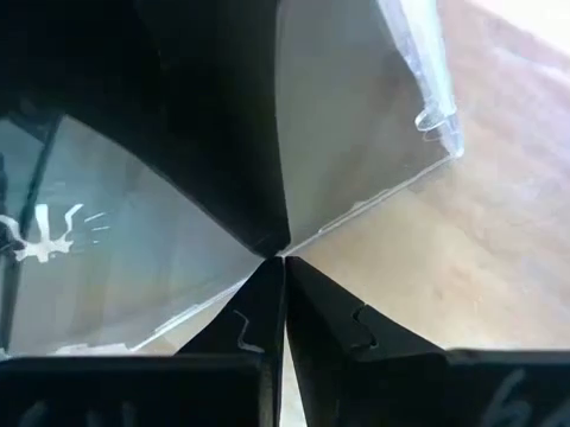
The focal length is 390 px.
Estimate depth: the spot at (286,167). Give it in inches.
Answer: 4.8 inches
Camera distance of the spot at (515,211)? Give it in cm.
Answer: 9.9 centimeters
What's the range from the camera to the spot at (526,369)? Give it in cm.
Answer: 3.6 centimeters
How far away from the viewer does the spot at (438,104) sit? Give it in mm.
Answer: 112 millimeters
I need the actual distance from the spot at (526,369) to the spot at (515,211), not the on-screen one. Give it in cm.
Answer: 7.4 centimeters
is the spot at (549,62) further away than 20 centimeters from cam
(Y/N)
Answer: N
